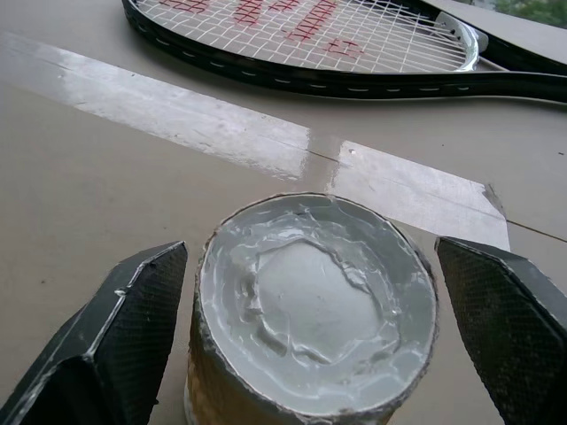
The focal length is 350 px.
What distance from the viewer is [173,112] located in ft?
0.746

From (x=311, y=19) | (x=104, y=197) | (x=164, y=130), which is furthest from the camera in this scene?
(x=311, y=19)

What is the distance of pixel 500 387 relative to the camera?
0.071 meters

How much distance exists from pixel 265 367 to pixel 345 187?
14.8 cm

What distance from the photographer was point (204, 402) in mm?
83

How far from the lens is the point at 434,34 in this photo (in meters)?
0.317

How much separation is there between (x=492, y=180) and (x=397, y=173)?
62mm

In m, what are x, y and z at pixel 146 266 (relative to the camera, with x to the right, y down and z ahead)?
(-0.028, 0.011, 0.074)

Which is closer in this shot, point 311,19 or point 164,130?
point 164,130

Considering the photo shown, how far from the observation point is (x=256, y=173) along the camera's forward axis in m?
0.200

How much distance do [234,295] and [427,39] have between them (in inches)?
12.69

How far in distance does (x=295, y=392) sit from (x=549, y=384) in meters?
0.044

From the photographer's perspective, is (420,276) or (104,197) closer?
(420,276)

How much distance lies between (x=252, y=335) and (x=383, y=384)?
0.027 meters

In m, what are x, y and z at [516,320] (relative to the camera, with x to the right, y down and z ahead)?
(0.045, 0.020, 0.066)

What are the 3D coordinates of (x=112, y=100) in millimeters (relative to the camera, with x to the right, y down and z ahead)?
(-111, -74, 229)

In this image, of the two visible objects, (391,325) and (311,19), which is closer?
(391,325)

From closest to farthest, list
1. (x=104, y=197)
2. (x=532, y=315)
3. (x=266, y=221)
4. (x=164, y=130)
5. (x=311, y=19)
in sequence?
1. (x=532, y=315)
2. (x=266, y=221)
3. (x=104, y=197)
4. (x=164, y=130)
5. (x=311, y=19)

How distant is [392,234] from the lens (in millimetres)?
84

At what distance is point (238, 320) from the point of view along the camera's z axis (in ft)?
0.236

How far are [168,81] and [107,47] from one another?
0.068m

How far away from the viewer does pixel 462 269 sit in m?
0.085

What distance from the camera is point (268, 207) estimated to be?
88 mm
